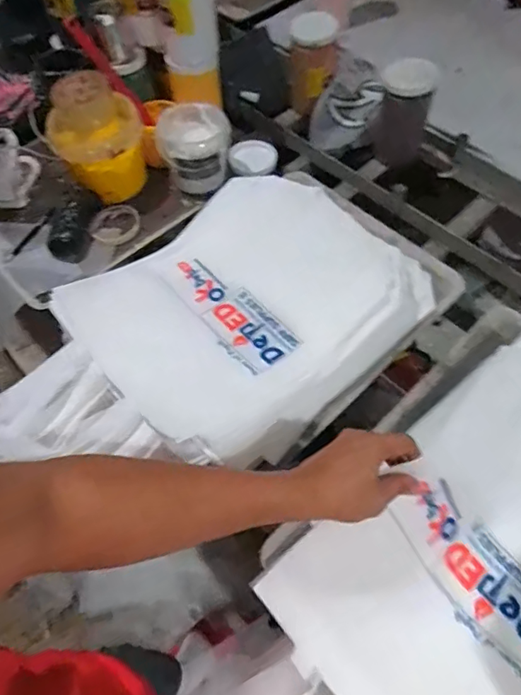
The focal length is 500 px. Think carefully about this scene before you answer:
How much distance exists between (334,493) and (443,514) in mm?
173

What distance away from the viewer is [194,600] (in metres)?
1.313

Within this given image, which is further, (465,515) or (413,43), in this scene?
(413,43)

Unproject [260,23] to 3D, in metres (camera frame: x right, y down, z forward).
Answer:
(-0.001, -0.826, 1.246)

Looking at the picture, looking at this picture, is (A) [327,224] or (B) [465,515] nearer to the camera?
(B) [465,515]

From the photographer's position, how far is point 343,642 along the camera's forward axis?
0.501 meters

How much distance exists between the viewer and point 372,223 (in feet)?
3.020

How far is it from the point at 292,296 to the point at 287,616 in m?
0.428

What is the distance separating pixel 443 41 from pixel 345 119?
39.5cm

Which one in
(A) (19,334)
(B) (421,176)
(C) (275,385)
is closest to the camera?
(C) (275,385)

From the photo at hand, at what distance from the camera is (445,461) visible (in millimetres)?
589

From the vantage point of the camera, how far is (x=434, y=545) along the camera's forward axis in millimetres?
546

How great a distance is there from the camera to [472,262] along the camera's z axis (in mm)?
875

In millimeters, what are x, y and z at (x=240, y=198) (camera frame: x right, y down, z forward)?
(-32, -243, 801)

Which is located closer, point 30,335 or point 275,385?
point 275,385

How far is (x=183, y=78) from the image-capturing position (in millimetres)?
910

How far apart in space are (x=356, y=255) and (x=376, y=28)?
33.10 inches

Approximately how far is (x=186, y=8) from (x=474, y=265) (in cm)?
64.4

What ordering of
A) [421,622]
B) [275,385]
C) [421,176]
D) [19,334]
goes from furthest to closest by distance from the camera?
1. [19,334]
2. [421,176]
3. [275,385]
4. [421,622]

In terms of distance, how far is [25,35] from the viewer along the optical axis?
111.6 centimetres

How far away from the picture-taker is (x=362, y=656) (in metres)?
0.502

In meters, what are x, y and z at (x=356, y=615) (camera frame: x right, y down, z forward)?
(0.098, 0.271, 0.513)

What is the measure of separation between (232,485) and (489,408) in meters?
0.342
